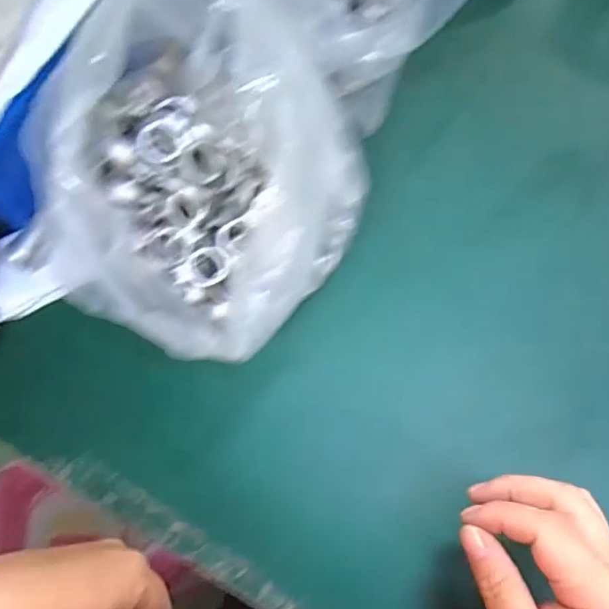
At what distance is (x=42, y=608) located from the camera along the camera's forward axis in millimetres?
267

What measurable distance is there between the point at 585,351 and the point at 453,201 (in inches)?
5.76

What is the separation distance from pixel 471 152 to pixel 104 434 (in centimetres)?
34.1

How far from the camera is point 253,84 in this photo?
305 mm

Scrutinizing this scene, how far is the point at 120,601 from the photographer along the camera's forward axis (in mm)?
286

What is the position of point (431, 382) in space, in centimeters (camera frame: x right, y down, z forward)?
(9.3, 5.8, 37.6)

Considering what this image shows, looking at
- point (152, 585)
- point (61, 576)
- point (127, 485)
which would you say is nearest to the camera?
point (61, 576)

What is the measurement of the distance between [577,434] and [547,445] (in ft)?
0.07

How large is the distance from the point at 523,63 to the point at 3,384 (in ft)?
1.52

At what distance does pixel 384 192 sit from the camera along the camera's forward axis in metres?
0.41

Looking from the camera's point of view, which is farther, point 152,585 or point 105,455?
point 105,455

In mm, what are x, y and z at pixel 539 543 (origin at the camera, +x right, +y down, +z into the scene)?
(104, 105, 216)

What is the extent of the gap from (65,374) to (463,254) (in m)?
0.30

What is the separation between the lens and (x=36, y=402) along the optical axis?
37.2cm

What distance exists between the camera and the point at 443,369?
37.8 cm

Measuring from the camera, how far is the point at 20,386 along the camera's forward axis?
1.238 feet

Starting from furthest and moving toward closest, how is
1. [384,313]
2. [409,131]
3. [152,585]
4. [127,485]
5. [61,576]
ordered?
[409,131], [384,313], [127,485], [152,585], [61,576]

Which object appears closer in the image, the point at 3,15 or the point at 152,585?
the point at 152,585

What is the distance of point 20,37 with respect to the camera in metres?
0.37

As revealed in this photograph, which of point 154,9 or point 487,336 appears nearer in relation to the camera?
point 154,9

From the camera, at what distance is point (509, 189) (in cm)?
40.1

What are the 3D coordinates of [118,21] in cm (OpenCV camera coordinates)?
(-9.8, -14.9, 30.9)

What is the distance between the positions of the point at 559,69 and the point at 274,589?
17.38 inches
